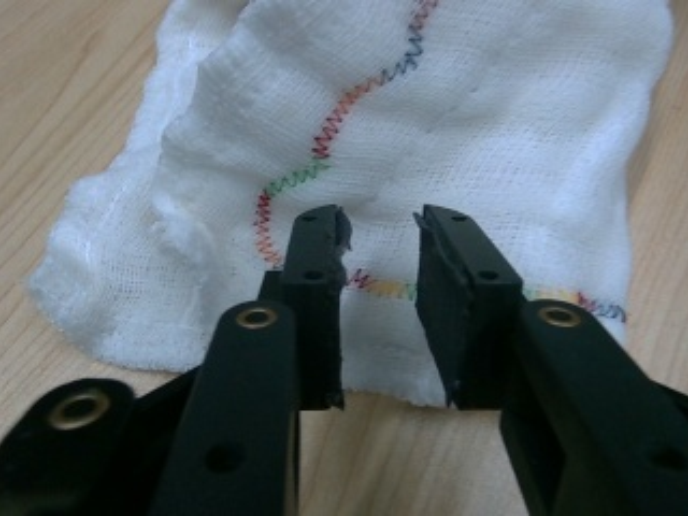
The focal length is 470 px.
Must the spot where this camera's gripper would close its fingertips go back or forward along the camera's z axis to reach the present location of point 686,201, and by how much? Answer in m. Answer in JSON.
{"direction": "forward", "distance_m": 0.031}

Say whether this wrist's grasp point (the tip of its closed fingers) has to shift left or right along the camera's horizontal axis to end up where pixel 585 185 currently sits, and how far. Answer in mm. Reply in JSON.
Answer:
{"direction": "right", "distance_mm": 47}

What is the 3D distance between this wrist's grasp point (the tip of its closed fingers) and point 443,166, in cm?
2.8

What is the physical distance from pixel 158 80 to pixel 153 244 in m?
0.074

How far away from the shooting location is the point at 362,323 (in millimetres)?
102

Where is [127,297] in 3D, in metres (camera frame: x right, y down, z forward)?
(-0.051, 0.009, 0.110)

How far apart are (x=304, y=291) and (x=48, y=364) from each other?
0.085m

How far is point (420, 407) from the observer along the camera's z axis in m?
0.114

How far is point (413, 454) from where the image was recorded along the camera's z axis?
4.35 inches

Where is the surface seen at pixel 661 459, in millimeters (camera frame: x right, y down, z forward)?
(34, 22, 49)

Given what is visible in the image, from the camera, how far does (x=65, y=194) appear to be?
0.142m

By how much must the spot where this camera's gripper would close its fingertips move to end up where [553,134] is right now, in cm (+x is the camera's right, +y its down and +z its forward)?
(4.4, -3.5, 1.1)

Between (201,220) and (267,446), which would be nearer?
(267,446)

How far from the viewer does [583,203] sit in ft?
0.350

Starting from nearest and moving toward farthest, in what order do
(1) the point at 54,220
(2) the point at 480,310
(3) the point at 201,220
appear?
(2) the point at 480,310, (3) the point at 201,220, (1) the point at 54,220

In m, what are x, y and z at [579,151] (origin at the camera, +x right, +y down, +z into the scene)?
(0.062, -0.028, 0.122)

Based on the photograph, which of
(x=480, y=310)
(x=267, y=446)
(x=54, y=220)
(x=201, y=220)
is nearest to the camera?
(x=267, y=446)

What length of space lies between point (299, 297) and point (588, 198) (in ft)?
0.245

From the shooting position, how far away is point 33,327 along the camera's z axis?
0.124m

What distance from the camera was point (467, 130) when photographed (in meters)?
0.121

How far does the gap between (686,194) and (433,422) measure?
109 millimetres

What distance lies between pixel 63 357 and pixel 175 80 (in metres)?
0.093

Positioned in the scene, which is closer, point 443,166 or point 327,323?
point 327,323

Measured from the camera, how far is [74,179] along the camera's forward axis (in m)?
0.145

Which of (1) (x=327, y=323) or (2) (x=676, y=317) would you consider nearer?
(1) (x=327, y=323)

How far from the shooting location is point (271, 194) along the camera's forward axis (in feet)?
0.358

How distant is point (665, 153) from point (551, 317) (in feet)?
0.379
